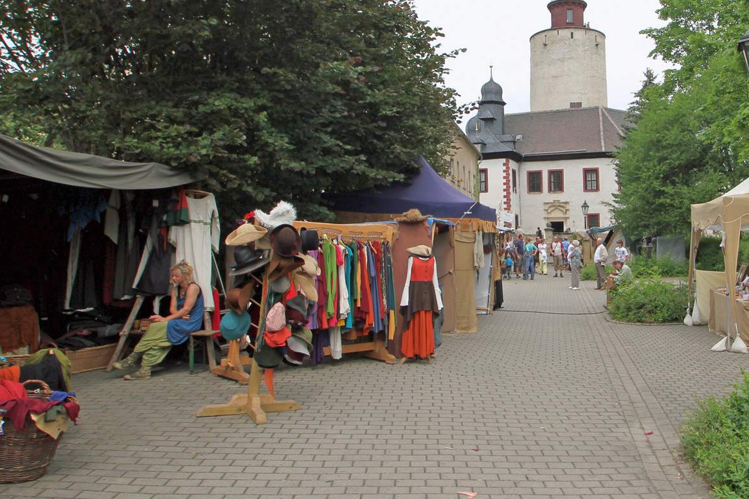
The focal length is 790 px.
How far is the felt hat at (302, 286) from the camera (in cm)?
761.7
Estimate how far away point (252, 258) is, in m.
7.96
